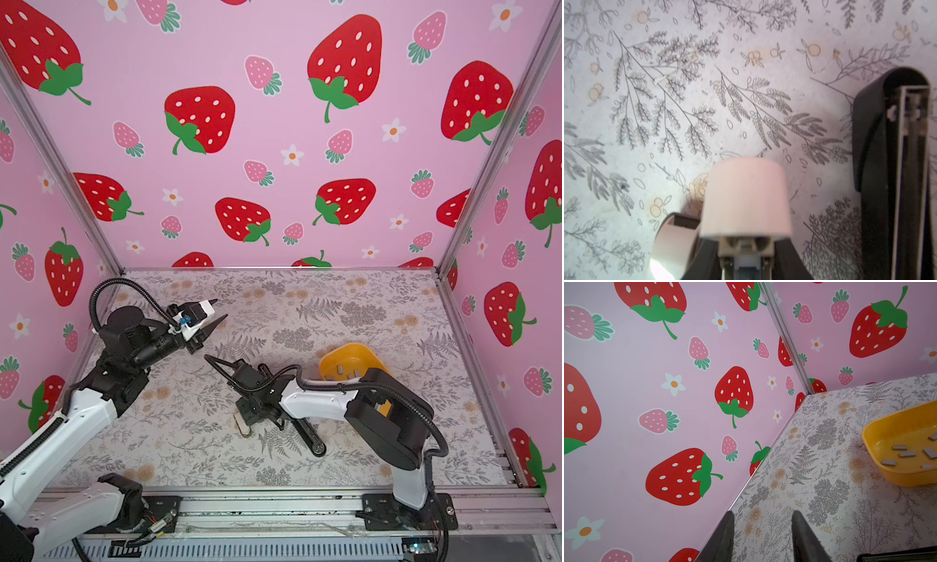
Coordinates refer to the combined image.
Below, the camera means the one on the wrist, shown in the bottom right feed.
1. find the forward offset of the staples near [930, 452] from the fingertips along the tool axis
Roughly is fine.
9 inches.
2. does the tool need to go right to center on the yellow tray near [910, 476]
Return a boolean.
True
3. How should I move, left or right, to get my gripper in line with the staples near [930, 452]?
Right.
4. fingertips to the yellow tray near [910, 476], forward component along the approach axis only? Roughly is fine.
6 inches.
